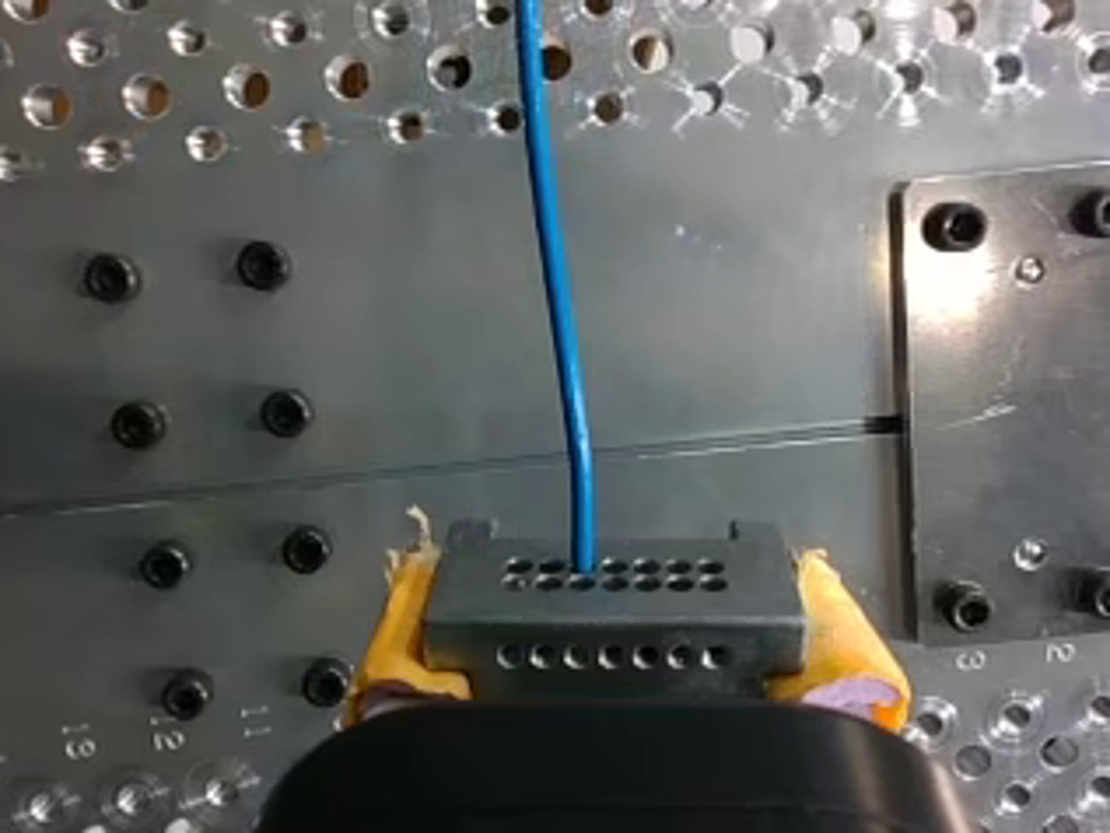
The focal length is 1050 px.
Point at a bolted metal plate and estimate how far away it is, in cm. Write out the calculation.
Pixel: (1024, 404)
Edge pixels: (1020, 169), (1020, 638)
Span in pixels = 638 - 169 = 469 px
True span ≈ 10.0 cm
Distance = focal length · true span / span in pixels = 1050 · 10.0 / 469 = 22.4 cm
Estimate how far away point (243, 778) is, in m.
0.239
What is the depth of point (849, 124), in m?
0.213
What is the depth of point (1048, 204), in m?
0.213
